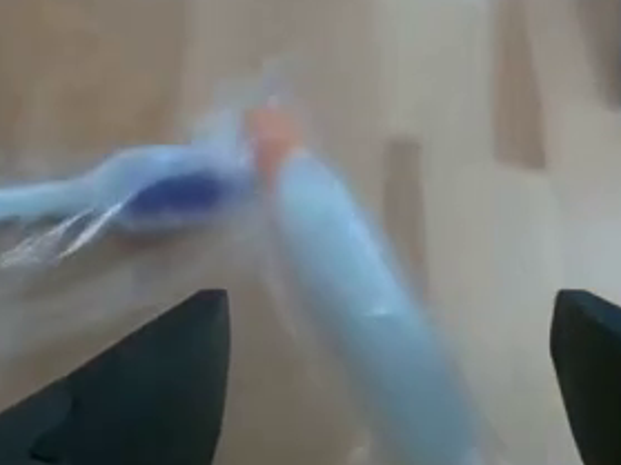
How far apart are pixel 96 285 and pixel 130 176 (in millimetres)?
19

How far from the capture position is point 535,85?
7.00 inches

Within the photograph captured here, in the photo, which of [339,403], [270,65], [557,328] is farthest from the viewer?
[270,65]

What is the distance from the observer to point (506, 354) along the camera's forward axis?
0.472 ft

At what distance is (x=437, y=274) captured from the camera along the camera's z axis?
0.477 feet

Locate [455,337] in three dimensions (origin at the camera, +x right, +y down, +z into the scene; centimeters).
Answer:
(2.8, 2.0, 14.1)

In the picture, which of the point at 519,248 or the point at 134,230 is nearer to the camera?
the point at 134,230

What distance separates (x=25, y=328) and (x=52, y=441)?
0.055 metres

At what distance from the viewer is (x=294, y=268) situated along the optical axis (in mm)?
112

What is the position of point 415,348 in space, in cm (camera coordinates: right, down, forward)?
(1.6, 1.8, 11.0)

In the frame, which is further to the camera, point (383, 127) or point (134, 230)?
point (383, 127)

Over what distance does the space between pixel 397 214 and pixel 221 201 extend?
0.040m

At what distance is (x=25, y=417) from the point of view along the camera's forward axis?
6.7 cm

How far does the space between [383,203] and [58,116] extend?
64 millimetres

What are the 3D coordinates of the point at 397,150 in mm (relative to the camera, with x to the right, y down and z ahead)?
(19, -18, 154)

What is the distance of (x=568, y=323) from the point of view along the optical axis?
0.323 feet

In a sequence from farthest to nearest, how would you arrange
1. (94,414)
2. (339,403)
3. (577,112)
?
(577,112) > (339,403) > (94,414)

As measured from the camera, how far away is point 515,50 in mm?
180

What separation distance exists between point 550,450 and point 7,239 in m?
0.106

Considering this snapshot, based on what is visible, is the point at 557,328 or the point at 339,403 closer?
the point at 557,328

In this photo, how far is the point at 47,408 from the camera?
6.9 cm

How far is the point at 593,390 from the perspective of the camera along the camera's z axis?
0.092 metres

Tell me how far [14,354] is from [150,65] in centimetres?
5.9
